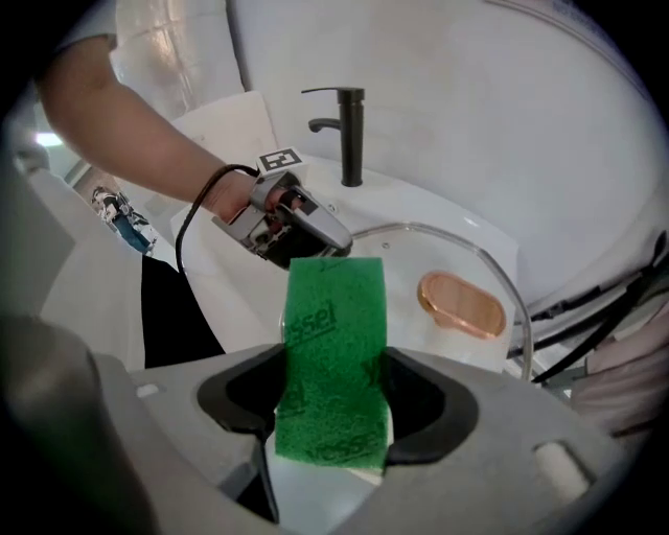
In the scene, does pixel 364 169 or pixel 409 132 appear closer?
pixel 409 132

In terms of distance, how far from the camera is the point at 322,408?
87mm

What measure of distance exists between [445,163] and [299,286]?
312 millimetres

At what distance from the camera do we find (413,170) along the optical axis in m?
0.266

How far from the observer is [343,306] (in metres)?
0.102

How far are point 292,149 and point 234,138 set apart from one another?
0.364 metres

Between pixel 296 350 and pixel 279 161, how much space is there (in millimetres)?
221

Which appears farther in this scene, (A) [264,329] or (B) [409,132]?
(B) [409,132]

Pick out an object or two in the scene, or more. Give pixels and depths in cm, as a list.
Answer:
- lid [460,262]: 18.9 cm
- green sponge [332,346]: 9.8 cm

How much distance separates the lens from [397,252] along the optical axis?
209 mm

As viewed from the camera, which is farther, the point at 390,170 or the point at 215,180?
the point at 390,170

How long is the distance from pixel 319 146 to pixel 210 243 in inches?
13.91

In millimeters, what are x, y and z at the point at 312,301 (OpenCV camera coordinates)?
(-16, 24, 104)

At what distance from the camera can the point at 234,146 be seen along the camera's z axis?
37.1 cm

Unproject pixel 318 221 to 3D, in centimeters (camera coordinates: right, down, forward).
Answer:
(-2.0, -5.1, 17.5)

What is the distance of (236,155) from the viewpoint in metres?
0.391

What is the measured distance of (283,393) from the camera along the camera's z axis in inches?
3.54

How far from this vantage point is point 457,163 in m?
0.200
